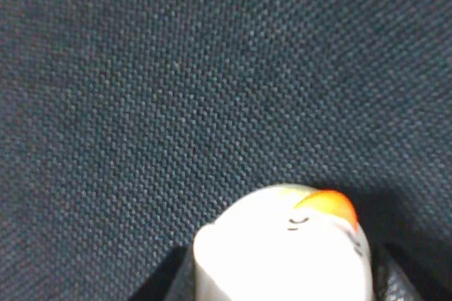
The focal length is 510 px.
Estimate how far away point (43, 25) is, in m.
0.128
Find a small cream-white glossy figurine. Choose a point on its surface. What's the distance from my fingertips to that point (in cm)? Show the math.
Where the fingertips would meet: pixel (279, 279), depth ≈ 12.0 cm
Small cream-white glossy figurine: pixel (282, 262), depth ≈ 10.2 cm
Ahead = object depth − fingertip depth = 10.2 − 12.0 = -1.8 cm
Right of the fingertips ≈ 0.0 cm
Down from the fingertips ≈ -0.8 cm
Distance = √(ahead² + right² + down²) = √((-1.8)² + 0.0² + (-0.8)²) = 2.0 cm
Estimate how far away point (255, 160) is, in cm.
13.5
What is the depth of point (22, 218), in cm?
13.8
